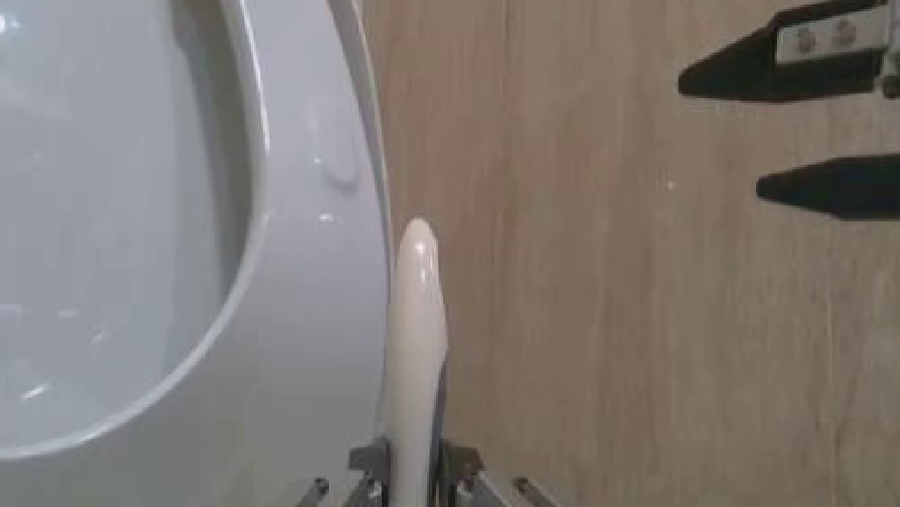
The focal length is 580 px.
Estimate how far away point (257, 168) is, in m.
0.291
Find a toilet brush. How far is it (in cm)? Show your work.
Pixel: (415, 365)
Opposite edges: (387, 374), (447, 377)
Span in pixels = sqrt((447 - 387)^2 + (377 - 374)^2) = 60 px
Actual span ≈ 2.1 cm
Depth = focal length * actual span / span in pixels = 580 * 2.1 / 60 = 20.3 cm
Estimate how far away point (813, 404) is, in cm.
44.8
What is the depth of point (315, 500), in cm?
14.7
